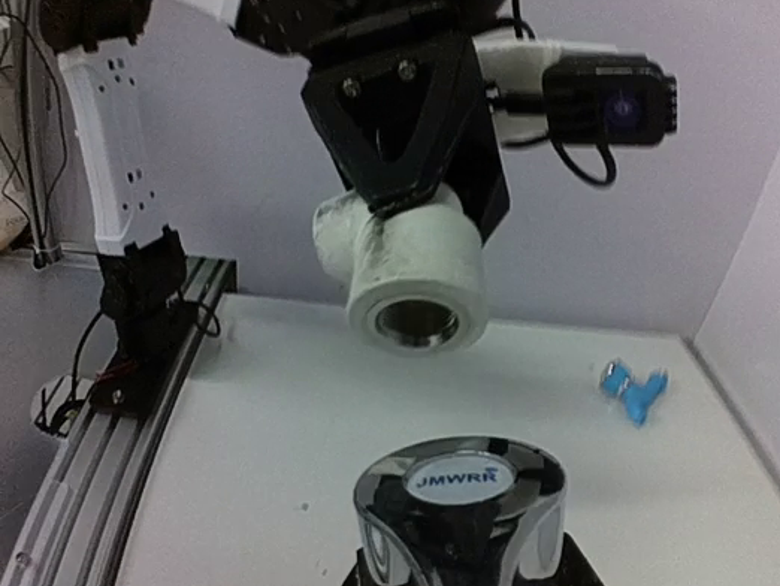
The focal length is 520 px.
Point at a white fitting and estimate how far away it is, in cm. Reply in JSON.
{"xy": [410, 266], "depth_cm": 12.4}
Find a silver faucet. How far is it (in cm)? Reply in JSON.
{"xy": [463, 513], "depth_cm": 6.2}
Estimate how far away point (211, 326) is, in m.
0.59
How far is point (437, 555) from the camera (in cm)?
5.9
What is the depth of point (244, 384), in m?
0.52
